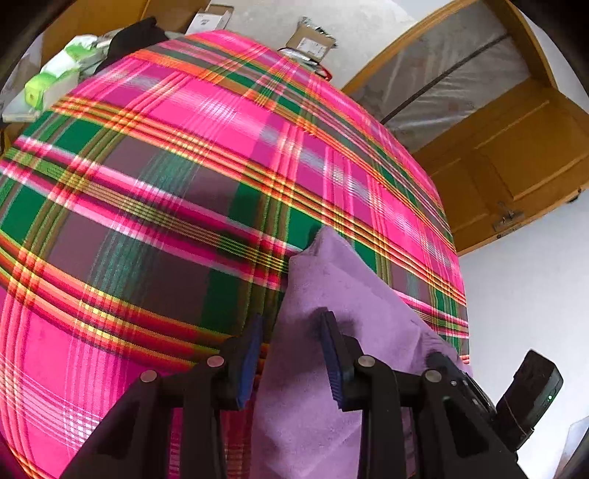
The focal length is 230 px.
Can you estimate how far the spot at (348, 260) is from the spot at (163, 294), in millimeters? about 133 mm
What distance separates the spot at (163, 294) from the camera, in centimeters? about 11 cm
